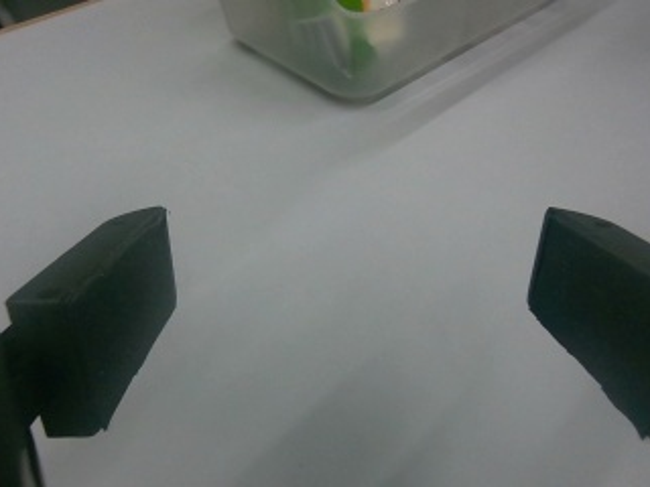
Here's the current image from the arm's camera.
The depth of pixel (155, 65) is 28 cm.
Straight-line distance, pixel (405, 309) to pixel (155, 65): 23 cm.
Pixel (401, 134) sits 22 cm from the camera.
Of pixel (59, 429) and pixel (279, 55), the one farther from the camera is pixel (279, 55).
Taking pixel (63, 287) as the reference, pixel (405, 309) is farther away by 9 cm.
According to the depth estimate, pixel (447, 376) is 14 cm from the camera.
